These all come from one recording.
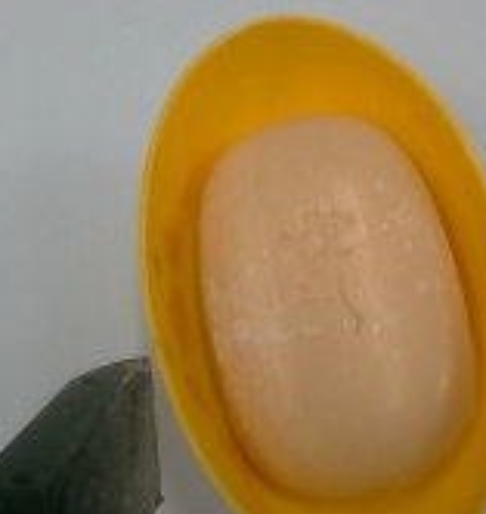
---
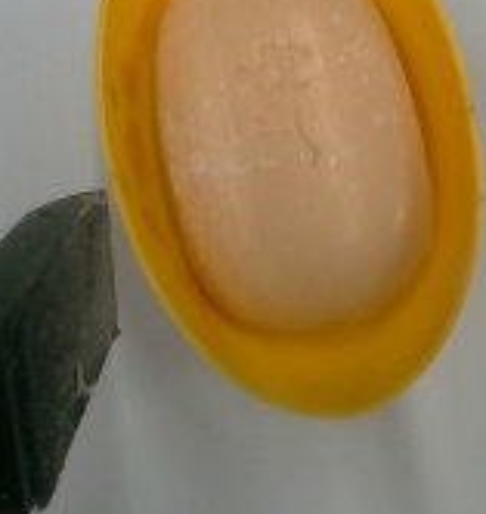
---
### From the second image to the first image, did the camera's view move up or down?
up

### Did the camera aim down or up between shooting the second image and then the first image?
up

